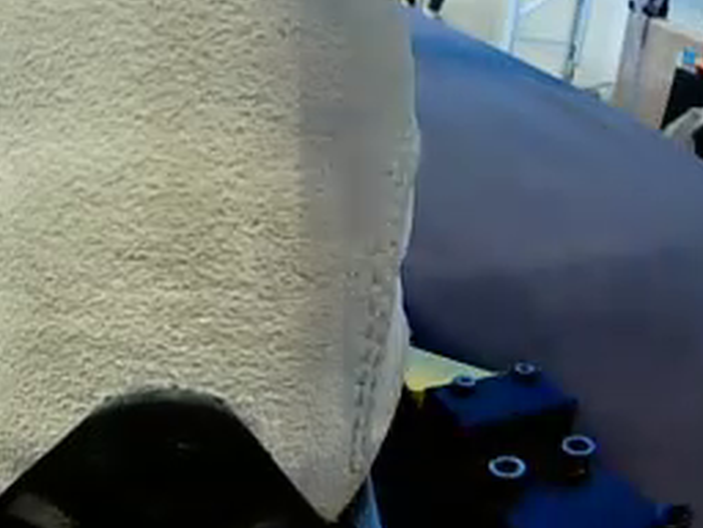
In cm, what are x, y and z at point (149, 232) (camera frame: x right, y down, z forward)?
(-2.6, -0.4, 7.2)

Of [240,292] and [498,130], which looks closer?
[240,292]

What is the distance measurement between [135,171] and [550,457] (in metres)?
0.076

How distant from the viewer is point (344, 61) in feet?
0.261

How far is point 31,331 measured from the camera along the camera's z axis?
7.0 centimetres

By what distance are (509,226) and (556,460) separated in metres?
0.180

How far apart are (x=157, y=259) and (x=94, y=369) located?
1.7 centimetres

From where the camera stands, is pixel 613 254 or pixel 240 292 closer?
pixel 240 292

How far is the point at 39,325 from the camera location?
0.230ft

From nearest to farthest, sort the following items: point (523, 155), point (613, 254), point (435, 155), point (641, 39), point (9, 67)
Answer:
point (9, 67)
point (613, 254)
point (435, 155)
point (523, 155)
point (641, 39)

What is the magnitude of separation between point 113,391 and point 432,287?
14.8cm

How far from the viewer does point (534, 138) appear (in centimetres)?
36.7

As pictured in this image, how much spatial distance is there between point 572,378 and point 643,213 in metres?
0.161

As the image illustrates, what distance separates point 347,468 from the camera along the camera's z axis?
0.288 ft

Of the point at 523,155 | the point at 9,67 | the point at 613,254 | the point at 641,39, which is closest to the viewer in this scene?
the point at 9,67

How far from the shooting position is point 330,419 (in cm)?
8.6

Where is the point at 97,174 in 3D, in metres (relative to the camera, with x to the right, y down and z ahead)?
(-0.033, -0.011, 0.069)

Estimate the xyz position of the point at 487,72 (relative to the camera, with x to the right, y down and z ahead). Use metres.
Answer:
(0.130, -0.163, 0.502)

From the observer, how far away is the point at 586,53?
131.14 inches

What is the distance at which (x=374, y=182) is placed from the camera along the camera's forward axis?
0.087m

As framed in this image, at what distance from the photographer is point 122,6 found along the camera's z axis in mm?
65

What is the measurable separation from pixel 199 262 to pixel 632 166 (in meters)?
0.357

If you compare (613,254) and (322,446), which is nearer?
(322,446)
